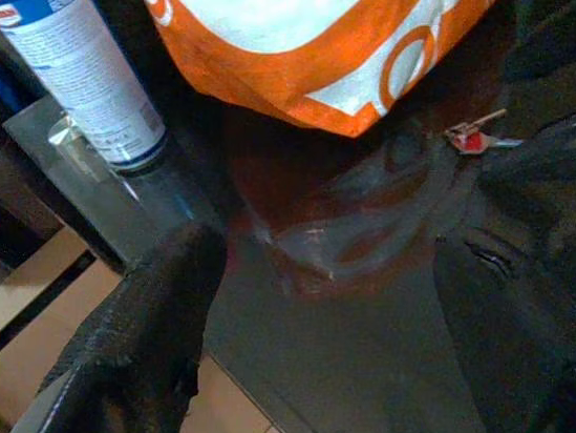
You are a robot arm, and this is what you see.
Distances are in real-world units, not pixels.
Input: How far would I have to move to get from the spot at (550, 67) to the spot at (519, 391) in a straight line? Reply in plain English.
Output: Somewhere around 7.5 inches.
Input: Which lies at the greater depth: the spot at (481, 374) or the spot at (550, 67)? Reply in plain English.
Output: The spot at (550, 67) is further.
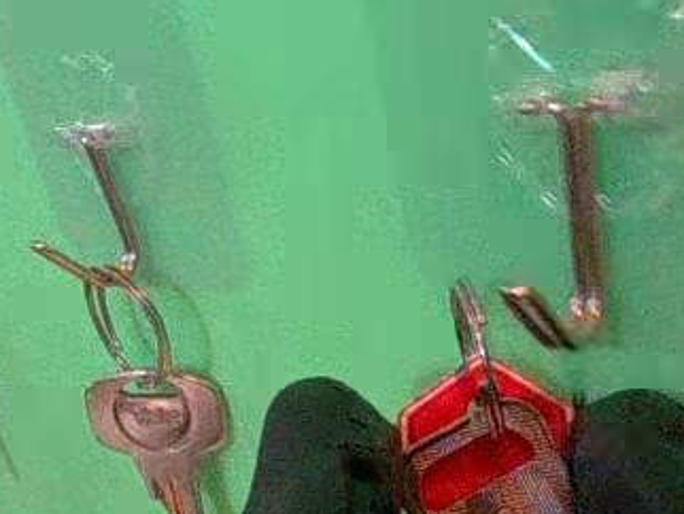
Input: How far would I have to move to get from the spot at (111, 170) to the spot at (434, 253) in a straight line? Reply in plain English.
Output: Somewhere around 3.1 inches.
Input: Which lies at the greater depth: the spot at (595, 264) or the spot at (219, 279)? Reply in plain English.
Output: The spot at (219, 279) is further.
